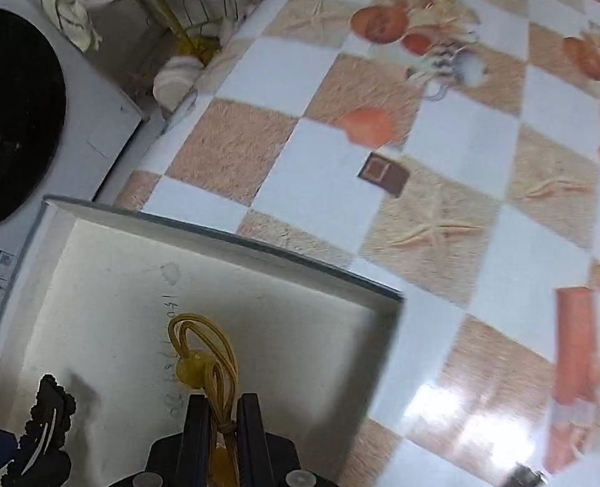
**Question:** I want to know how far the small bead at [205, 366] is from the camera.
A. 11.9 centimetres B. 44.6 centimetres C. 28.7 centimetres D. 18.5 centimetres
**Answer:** A. 11.9 centimetres

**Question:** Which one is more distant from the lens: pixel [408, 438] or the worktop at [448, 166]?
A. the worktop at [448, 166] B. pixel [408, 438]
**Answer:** A. the worktop at [448, 166]

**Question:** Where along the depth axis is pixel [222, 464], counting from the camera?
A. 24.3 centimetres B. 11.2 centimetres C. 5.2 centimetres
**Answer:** B. 11.2 centimetres

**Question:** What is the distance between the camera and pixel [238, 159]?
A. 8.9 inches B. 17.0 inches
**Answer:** A. 8.9 inches

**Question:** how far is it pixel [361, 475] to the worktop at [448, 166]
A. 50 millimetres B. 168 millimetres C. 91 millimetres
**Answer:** B. 168 millimetres

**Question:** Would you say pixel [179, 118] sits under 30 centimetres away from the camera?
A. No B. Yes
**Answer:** B. Yes

